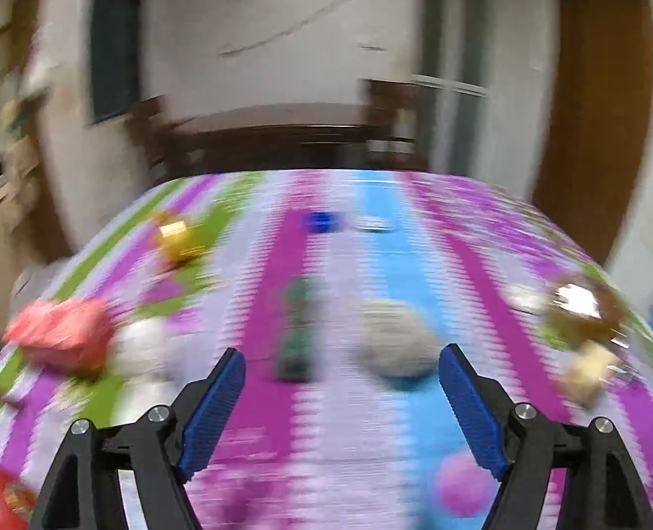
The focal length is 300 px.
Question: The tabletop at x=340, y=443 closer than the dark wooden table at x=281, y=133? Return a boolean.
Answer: true

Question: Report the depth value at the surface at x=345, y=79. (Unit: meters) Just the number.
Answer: 1.955

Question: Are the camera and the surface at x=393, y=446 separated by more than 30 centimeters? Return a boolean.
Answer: false

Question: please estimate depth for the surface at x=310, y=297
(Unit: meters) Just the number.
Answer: 0.237

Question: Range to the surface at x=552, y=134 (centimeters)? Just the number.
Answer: 151.4

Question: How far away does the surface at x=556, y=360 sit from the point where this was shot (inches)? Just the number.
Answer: 7.5

